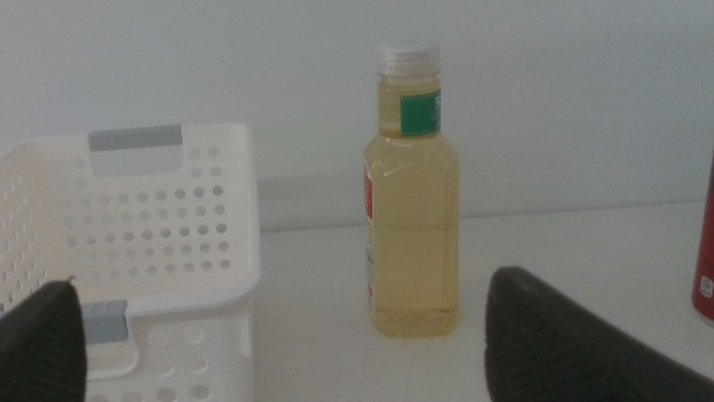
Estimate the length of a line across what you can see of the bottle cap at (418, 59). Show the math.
True span: about 3.3 cm
Endpoints: (383, 59), (438, 59)
Span in the image = 438 - 383 = 55 px
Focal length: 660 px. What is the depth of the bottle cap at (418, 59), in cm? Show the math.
Distance from the camera = focal length * true span / span in the image = 660 * 3.3 / 55 = 39.6 cm
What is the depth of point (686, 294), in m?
0.478
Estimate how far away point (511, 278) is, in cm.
10.9
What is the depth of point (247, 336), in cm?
27.8
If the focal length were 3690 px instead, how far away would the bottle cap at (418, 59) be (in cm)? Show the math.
Distance from the camera = focal length * true span / span in the image = 3690 * 3.3 / 55 = 221.4 cm
